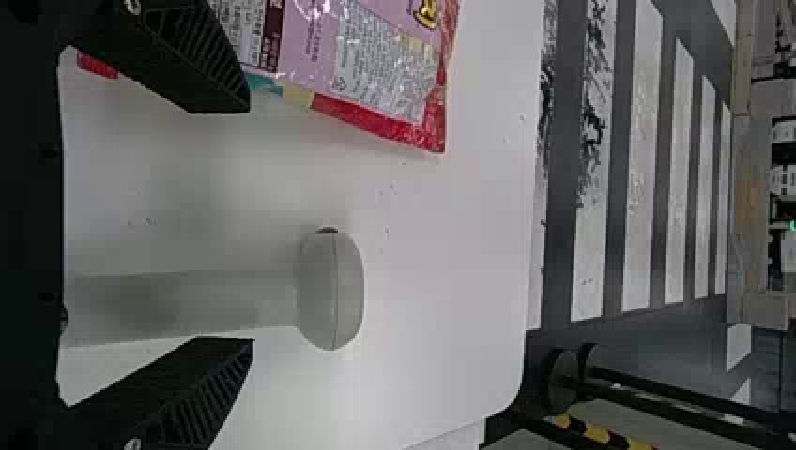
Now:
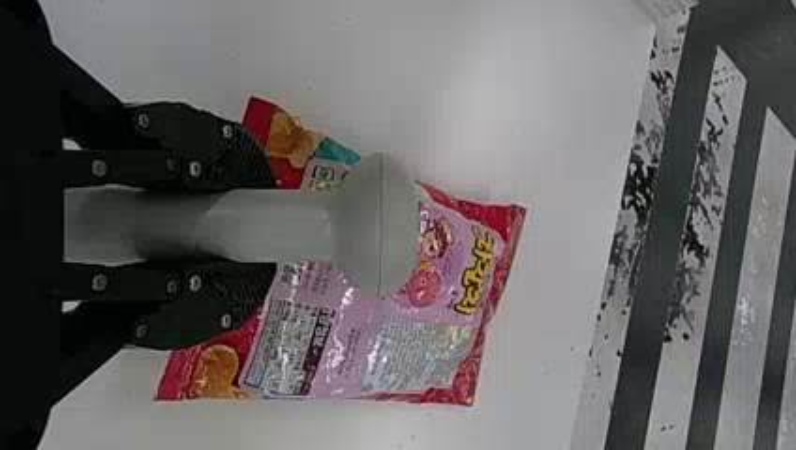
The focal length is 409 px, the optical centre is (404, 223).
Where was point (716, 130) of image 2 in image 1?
[599, 6]
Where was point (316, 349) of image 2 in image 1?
[275, 12]
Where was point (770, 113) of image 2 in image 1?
out of view
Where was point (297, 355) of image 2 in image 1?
[254, 14]
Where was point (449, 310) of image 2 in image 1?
[409, 16]
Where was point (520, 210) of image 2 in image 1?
out of view
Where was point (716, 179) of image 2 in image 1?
[603, 54]
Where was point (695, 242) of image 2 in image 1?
[593, 116]
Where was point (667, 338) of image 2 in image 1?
[580, 204]
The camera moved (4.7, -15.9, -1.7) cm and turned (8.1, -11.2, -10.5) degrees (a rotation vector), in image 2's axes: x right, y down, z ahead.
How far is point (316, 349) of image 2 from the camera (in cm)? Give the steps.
Same point in image 1: (275, 12)
Lens distortion: small
Corrected for the turn = (275, 12) rotated by (-8.1, 11.2, 10.5) degrees = (395, 75)
Disparity in y = 75 - 349 = -274 px
Pixels from centre = 75 - 223 = -148 px
Depth = (focal length * move down - pixels from centre * move ahead) / disparity = (409 * (-15.9) - (-148) * (-1.7)) / (-274) = (-6503.1 - 251.6) / (-274) = -6754.7 / (-274) = 24.7 cm
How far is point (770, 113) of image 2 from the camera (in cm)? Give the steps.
Same point in image 1: out of view, so can't triangulate
Depth: about 260.2 cm
